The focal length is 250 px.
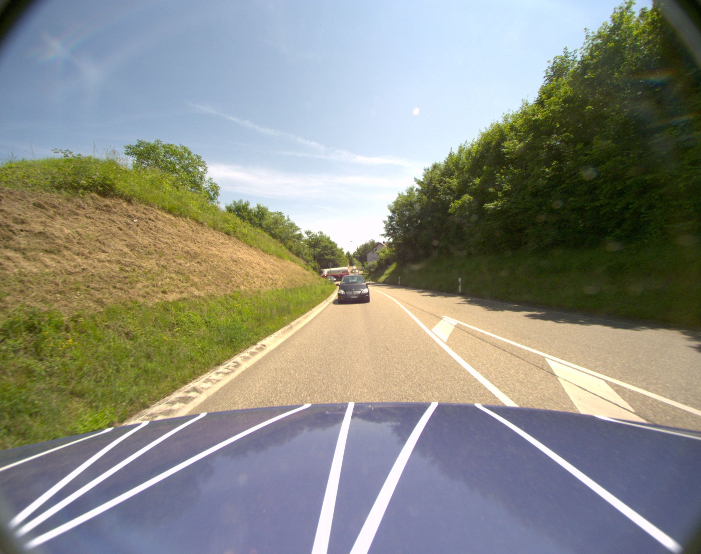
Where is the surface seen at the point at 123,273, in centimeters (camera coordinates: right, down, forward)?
(-458, -12, 495)

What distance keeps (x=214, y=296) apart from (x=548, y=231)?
15.4 metres

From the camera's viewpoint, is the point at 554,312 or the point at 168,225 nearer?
the point at 168,225

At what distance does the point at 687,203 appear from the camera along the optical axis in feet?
26.7

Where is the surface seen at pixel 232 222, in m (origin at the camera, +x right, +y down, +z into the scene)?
(-8.68, -4.14, 17.84)

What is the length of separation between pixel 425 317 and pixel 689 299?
7.03 meters

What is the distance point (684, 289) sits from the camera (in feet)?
23.2

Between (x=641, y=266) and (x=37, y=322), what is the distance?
1477 cm

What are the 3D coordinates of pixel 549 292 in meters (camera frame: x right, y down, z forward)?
(8.92, 0.57, 11.08)

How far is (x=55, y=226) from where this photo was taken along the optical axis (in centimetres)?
471

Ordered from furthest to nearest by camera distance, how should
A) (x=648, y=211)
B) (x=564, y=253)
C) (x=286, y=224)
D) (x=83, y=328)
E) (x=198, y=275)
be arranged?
(x=286, y=224), (x=564, y=253), (x=648, y=211), (x=198, y=275), (x=83, y=328)

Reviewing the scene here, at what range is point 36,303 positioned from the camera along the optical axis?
333 cm

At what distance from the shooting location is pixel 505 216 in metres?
14.9

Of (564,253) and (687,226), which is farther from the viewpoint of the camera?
(564,253)

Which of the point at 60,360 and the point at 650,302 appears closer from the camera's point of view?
the point at 60,360

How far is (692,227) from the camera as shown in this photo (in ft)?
24.9

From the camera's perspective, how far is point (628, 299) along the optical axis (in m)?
8.09

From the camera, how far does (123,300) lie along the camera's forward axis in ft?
14.4

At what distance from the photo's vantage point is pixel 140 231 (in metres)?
6.74

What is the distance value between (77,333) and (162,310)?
4.66 feet

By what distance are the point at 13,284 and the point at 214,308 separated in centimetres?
325

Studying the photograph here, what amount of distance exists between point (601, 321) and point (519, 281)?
636cm

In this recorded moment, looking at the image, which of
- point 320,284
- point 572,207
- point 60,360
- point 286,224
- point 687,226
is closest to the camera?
point 60,360
